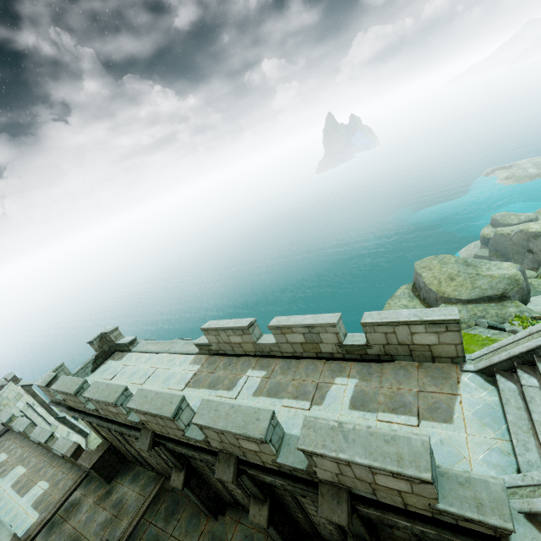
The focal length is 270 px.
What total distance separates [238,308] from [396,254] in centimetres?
4292

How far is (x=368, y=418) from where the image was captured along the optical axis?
21.2ft

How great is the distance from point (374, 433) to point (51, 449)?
20588 mm

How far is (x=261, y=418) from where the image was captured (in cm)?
595

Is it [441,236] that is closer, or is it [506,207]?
[506,207]

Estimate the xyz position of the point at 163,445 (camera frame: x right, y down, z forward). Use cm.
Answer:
(-351, 577, 889)

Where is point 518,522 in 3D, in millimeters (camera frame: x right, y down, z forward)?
(3694, 3757, 4027)

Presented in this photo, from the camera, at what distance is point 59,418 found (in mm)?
29391

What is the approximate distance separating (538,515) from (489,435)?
1349 millimetres

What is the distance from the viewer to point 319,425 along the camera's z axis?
5.28 meters

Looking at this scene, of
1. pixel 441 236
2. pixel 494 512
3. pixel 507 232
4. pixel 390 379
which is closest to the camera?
pixel 494 512

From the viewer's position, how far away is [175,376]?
36.2 ft

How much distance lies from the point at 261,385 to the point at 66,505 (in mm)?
13347

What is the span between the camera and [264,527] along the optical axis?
7.29m

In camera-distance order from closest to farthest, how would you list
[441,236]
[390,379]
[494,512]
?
[494,512] < [390,379] < [441,236]

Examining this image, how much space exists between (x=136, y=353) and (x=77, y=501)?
7472 millimetres

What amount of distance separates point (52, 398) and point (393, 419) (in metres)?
15.0

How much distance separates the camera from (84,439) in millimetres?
30594

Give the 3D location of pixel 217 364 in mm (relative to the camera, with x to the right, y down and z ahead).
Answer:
(-2071, 3694, 10602)

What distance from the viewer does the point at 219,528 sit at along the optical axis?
991 centimetres

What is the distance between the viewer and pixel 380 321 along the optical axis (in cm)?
707

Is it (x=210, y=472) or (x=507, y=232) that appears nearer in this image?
(x=210, y=472)

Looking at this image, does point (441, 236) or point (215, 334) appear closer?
point (215, 334)
